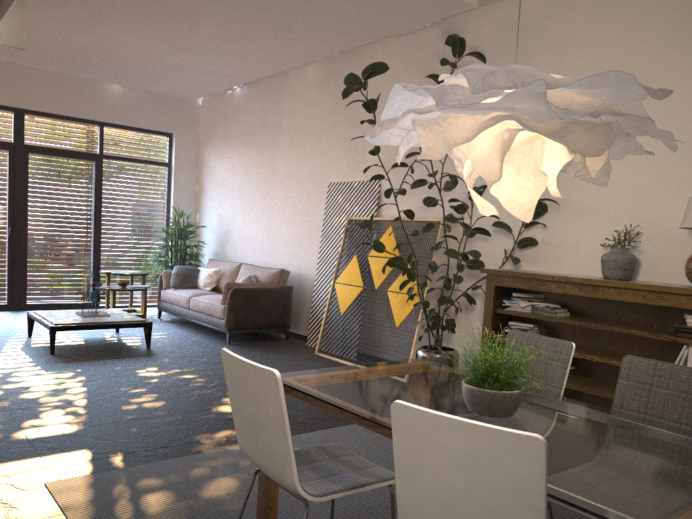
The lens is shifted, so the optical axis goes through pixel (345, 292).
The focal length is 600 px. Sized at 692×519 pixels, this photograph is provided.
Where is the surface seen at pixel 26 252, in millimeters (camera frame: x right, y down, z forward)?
(-4697, -587, 8783)

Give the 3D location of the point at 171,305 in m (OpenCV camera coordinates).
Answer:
(-2.46, 0.18, 8.45)

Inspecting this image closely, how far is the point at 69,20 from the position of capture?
6.21m

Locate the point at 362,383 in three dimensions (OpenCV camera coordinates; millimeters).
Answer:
(73, 403, 2648)

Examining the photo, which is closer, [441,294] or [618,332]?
[618,332]

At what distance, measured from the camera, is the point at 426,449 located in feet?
5.24

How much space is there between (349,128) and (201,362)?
3.19 metres

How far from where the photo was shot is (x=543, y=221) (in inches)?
199

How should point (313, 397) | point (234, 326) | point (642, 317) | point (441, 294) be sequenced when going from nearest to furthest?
point (313, 397) → point (642, 317) → point (441, 294) → point (234, 326)

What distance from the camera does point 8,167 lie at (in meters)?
8.52

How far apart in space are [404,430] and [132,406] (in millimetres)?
3383

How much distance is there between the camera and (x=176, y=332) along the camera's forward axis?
779 centimetres

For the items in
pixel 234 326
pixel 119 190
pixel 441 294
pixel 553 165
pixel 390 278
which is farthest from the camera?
pixel 119 190

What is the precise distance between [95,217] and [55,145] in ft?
3.87

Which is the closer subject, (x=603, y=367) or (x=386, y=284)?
(x=603, y=367)

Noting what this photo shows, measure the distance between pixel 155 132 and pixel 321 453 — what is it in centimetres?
856

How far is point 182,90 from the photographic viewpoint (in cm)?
902

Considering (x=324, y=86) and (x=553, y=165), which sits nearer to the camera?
(x=553, y=165)

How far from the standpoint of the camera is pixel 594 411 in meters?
2.42

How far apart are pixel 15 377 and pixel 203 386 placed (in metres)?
1.59

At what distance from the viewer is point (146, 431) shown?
3955 mm

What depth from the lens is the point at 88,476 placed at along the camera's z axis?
10.5 ft

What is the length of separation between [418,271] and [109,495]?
3946mm
